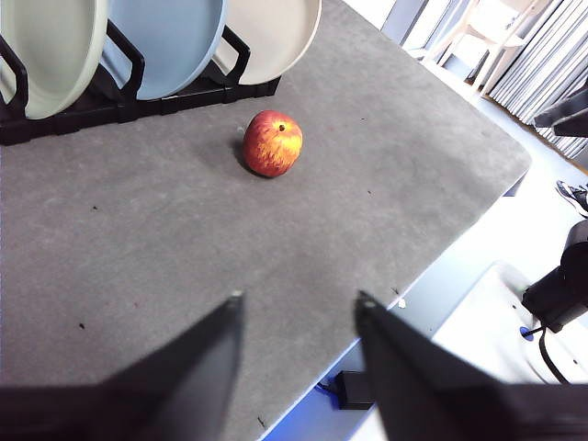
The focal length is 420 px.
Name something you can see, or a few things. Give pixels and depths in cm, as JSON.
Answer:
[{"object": "green plate", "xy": [47, 51], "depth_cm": 41.7}, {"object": "apple", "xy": [271, 141], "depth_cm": 47.8}]

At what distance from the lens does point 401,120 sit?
764 millimetres

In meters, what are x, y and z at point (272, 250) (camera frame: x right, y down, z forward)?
(-0.030, 0.031, 0.447)

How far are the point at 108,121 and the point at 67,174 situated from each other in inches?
3.62

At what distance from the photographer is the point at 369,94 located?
2.569 feet

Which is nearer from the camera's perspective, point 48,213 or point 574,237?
point 48,213

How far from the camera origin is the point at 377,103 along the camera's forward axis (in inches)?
30.41

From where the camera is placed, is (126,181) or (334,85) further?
(334,85)

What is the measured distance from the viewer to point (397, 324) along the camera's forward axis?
10.6 cm

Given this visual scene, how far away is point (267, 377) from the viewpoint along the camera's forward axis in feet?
1.170

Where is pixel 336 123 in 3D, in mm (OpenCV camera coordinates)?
(58, -157, 671)

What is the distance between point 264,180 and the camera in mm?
515

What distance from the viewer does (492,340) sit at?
484 millimetres

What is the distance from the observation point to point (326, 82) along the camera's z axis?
747 mm

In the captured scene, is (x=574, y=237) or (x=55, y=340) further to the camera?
(x=574, y=237)

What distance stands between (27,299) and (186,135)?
263mm

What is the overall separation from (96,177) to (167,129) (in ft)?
0.386

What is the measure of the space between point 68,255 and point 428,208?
0.470 m
